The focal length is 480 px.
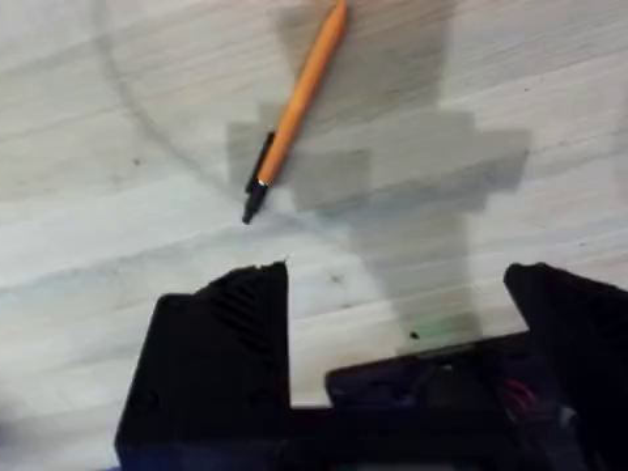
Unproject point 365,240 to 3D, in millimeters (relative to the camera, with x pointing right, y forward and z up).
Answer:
(36, 339, -3)

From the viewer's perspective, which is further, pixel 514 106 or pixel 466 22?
pixel 514 106

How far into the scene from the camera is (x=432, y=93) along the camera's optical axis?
0.289 m

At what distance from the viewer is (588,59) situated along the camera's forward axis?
11.02 inches

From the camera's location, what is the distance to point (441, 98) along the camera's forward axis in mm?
290

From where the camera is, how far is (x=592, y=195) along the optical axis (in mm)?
323

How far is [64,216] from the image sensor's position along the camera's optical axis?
1.077ft

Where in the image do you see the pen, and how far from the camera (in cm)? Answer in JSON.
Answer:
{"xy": [297, 107], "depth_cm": 28.4}

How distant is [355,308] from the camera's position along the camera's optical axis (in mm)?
369

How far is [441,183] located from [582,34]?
0.111m

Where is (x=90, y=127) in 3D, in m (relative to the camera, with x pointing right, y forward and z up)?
(-0.142, 0.297, 0.069)

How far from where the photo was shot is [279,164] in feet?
0.994

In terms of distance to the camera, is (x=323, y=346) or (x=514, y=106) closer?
(x=514, y=106)

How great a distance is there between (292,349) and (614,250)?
247mm

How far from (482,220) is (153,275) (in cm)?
24.0

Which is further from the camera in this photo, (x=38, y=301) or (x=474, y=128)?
(x=38, y=301)

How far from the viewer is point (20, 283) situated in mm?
357

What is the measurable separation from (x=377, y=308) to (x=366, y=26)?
0.200m
